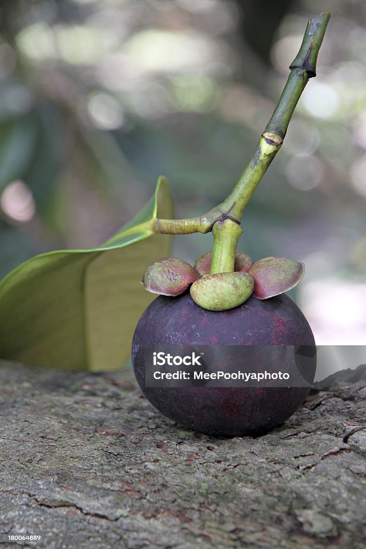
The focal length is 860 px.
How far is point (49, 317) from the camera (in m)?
0.351
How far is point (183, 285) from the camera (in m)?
0.290
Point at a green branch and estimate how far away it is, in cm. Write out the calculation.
Position in the image: (258, 158)
Opposite edges: (212, 264), (328, 15)
Span in pixels = sqrt((328 - 212)^2 + (264 - 15)^2) = 275 px
True span ≈ 9.5 cm
Distance from the camera = focal length * true span / span in pixels = 860 * 9.5 / 275 = 29.7 cm
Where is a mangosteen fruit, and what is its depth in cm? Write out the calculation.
Position in the image: (222, 341)
Opposite edges: (133, 350), (314, 372)
Span in pixels = sqrt((314 - 133)^2 + (372 - 350)^2) = 182 px
True span ≈ 6.0 cm
Distance from the camera = focal length * true span / span in pixels = 860 * 6.0 / 182 = 28.4 cm
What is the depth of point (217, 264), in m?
0.292
